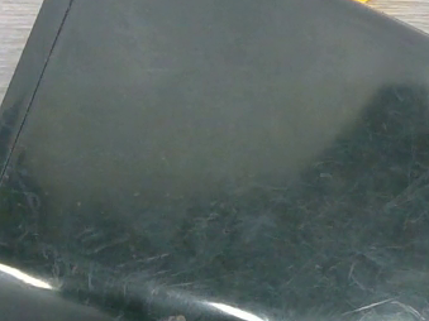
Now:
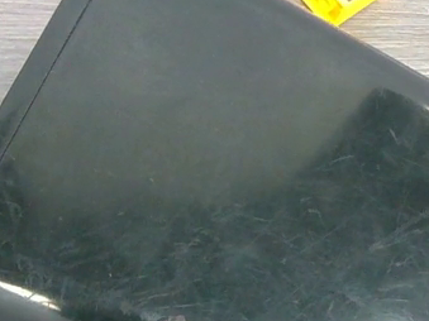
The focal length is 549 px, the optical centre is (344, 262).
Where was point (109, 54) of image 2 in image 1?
[117, 42]
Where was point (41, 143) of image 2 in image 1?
[49, 132]
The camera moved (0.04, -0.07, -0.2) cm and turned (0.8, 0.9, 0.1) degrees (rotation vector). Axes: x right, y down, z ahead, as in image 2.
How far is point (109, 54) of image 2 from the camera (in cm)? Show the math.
In image 1: (117, 42)
Lens distortion: small
Without the rotation = (117, 42) rotated by (-0.8, -0.9, -0.1) degrees = (108, 50)
Parallax in y = 50 - 54 = -4 px, too small to triangulate
Depth by eye ~ 20.1 cm
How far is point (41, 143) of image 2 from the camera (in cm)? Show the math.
In image 1: (49, 132)
Lens distortion: small
Without the rotation = (49, 132) rotated by (-0.8, -0.9, -0.1) degrees = (39, 140)
Parallax in y = 140 - 143 = -3 px, too small to triangulate
Depth by eye ~ 18.3 cm
